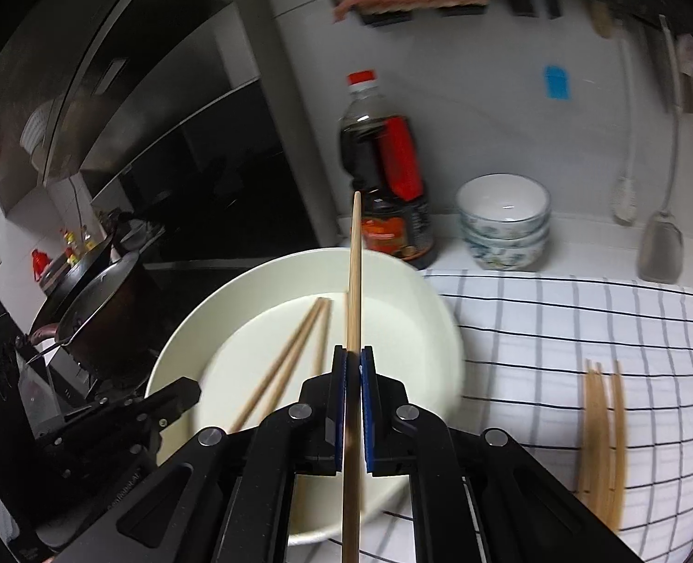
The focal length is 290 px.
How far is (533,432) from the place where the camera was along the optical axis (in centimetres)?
17.4

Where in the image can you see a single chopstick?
(355,262)

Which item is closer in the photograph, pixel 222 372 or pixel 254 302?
pixel 222 372

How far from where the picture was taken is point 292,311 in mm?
337

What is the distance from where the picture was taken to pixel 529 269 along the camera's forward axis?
11.89 inches

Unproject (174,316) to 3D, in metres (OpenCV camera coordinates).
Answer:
(-0.253, 0.049, 0.363)

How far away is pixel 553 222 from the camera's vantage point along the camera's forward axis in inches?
13.01

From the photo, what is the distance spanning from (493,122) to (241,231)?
0.44 m

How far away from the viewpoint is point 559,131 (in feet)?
0.83

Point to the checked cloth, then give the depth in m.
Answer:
(558,337), 0.229 m

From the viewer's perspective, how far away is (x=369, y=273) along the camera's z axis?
0.982ft

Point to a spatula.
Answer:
[660, 249]

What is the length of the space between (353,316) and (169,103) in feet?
1.57

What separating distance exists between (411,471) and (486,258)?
290 millimetres

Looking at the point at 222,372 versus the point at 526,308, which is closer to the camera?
the point at 526,308

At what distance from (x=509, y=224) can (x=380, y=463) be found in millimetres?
270

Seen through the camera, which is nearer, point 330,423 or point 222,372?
point 330,423

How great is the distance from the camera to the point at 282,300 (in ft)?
1.15

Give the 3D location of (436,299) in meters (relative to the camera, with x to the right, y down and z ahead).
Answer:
(0.070, 0.013, 0.214)

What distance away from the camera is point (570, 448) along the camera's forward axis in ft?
0.49
